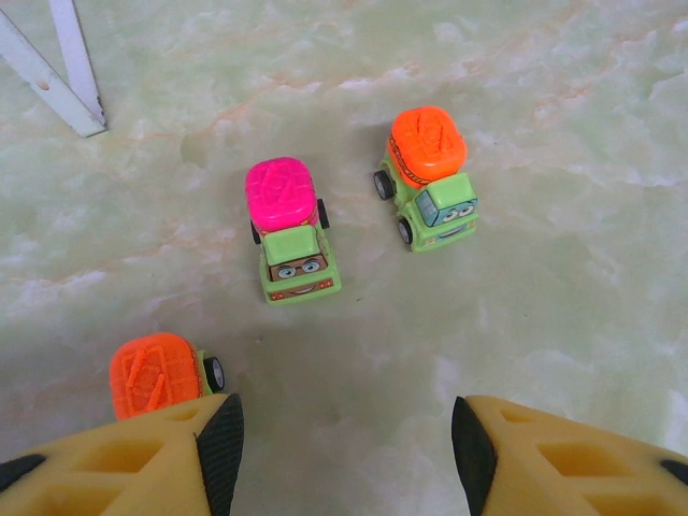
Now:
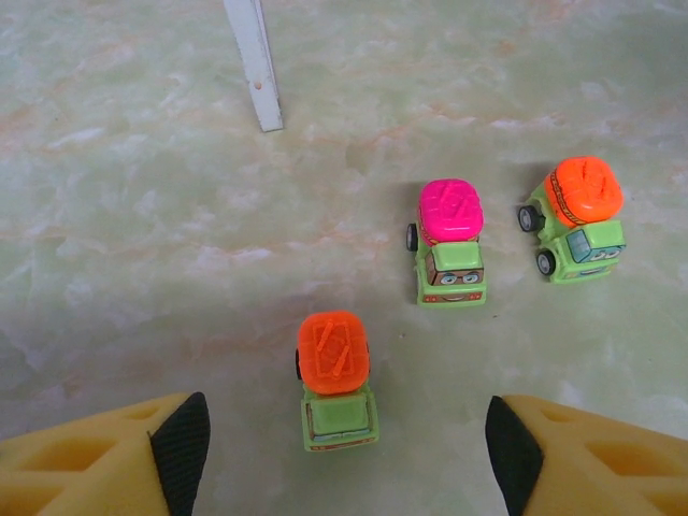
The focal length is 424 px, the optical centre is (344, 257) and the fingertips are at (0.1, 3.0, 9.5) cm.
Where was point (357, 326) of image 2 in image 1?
[177, 347]
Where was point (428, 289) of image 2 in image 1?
[270, 286]
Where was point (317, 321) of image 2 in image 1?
[127, 352]
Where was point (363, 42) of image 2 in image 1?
[192, 16]
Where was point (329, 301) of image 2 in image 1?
[175, 317]
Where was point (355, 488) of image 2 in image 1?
out of view
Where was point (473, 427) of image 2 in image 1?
[344, 426]
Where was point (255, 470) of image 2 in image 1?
out of view
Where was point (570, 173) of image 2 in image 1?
[404, 129]
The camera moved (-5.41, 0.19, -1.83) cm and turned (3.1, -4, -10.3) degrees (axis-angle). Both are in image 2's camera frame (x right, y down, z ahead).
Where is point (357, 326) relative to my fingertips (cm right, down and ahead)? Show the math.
Same point in image 1: (177, 347)
Lens distortion: small
With the camera's turn undone = (177, 347) rotated by (-3.1, 4, 10.3) degrees = (193, 340)
Shift in x = 193 - 357 = -164 px
Pixels from centre = 193 - 344 = -151 px
Depth = (focal length * move right - pixels from centre * move ahead) / shift = (424 * (-5.41) - (-151) * (-1.83)) / (-164) = (-2293.84 - 276.33) / (-164) = -2570.17 / (-164) = 15.7 cm
Right of the camera = (x - centre x) * depth / focal length = (357 - 344) * 15.7 / 424 = 0.5 cm
Down from the camera = (y - centre y) * depth / focal length = (326 - 257) * 15.7 / 424 = 2.6 cm
From the fingertips = (right, down, depth) - fingertips = (0.5, 2.6, 15.7) - (0.1, 3.0, 9.5) = (0.4, -0.4, 6.2) cm
If I closed now, would that point be between the fingertips? no
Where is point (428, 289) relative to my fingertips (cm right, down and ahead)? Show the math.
Same point in image 1: (270, 286)
Lens distortion: small
With the camera's turn undone = (270, 286) rotated by (-3.1, 4, 10.3) degrees = (294, 298)
Shift in x = 294 - 428 = -134 px
Pixels from centre = 294 - 344 = -50 px
Depth = (focal length * move right - pixels from centre * move ahead) / shift = (424 * (-5.41) - (-50) * (-1.83)) / (-134) = (-2293.84 - 91.5) / (-134) = -2385.34 / (-134) = 17.8 cm
Right of the camera = (x - centre x) * depth / focal length = (428 - 344) * 17.8 / 424 = 3.5 cm
Down from the camera = (y - centre y) * depth / focal length = (289 - 257) * 17.8 / 424 = 1.3 cm
From the fingertips = (right, down, depth) - fingertips = (3.5, 1.3, 17.8) - (0.1, 3.0, 9.5) = (3.4, -1.7, 8.3) cm
If I closed now, would that point be between the fingertips? no
